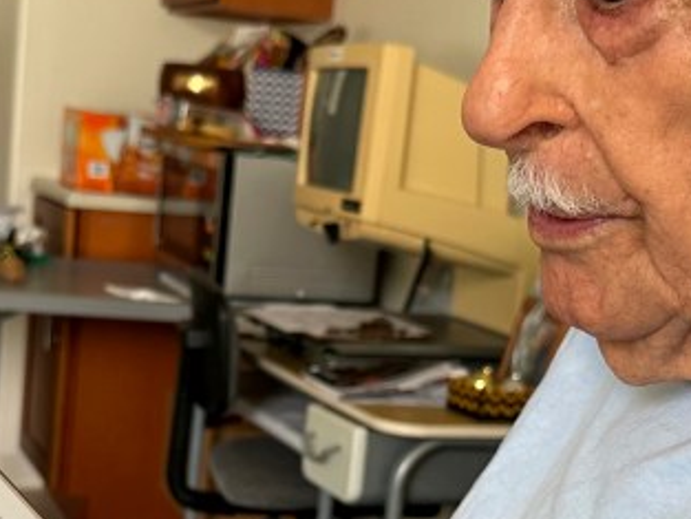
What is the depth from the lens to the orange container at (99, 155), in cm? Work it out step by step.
Edges: (94, 109), (94, 192)
Real span across the line of sight ≈ 23.1 cm
Span in pixels = 192 - 109 = 83 px
Focal length ≈ 1310 px
Depth = focal length × real span / span in pixels = 1310 × 23.1 / 83 = 364.6 cm
